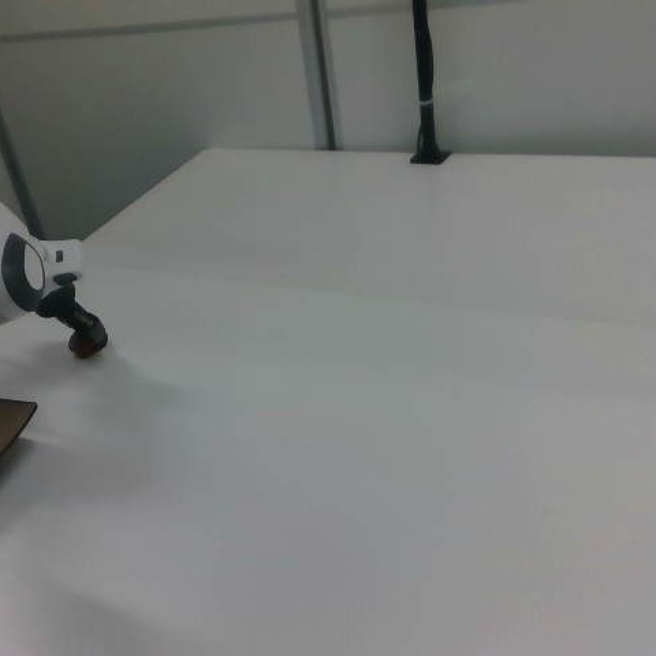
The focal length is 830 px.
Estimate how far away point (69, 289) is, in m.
1.281
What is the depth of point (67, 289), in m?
1.277
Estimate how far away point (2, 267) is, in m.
1.089
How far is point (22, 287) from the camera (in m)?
1.099
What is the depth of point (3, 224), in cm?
113.2
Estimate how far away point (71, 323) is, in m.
1.324
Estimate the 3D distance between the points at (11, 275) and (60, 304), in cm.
18.7
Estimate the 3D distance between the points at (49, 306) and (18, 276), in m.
0.173
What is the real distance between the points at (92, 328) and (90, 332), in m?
0.008
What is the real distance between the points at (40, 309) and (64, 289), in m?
0.048
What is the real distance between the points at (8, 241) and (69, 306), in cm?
18.9
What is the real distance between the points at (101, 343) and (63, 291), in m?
0.142
